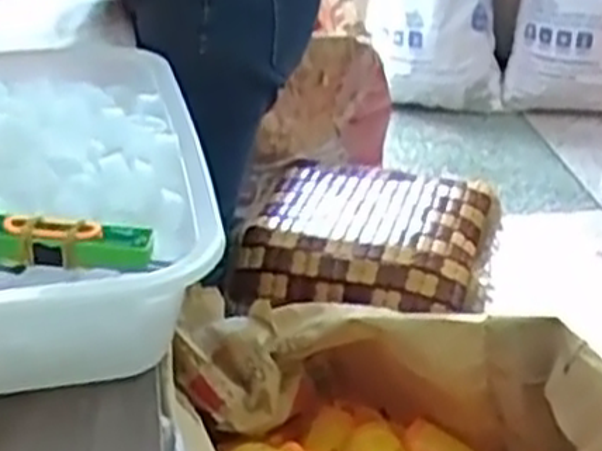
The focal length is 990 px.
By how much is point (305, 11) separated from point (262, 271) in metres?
0.303

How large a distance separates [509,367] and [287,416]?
215mm

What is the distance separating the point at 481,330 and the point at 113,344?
0.358 meters

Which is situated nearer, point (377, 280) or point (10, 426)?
point (10, 426)

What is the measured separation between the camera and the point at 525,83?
2.534 metres

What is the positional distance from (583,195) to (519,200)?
0.552 feet

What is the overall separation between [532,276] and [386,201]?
29.01 inches

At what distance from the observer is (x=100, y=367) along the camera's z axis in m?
0.577

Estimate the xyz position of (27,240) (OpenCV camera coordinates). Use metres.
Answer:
(-0.151, 0.009, 0.558)

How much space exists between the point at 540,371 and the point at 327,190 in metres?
0.517

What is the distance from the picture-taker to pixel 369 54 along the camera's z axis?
148.5 cm

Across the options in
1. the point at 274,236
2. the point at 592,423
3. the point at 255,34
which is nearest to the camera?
the point at 592,423

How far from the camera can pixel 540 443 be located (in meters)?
0.852

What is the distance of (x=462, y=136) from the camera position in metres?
2.383

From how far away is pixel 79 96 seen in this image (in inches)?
27.96

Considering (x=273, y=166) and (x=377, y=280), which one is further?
(x=273, y=166)

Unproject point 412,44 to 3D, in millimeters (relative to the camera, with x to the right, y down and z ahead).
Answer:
(275, -445, 2439)

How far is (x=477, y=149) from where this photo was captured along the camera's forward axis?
2327 millimetres

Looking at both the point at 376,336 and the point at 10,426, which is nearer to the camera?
the point at 10,426

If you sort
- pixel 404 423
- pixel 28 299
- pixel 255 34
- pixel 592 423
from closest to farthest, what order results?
pixel 28 299 → pixel 592 423 → pixel 404 423 → pixel 255 34

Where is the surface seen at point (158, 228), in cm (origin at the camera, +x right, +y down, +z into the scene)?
(-8.7, 0.2, 61.4)

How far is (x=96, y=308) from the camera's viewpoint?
0.532 metres

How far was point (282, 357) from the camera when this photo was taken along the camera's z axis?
2.913 ft
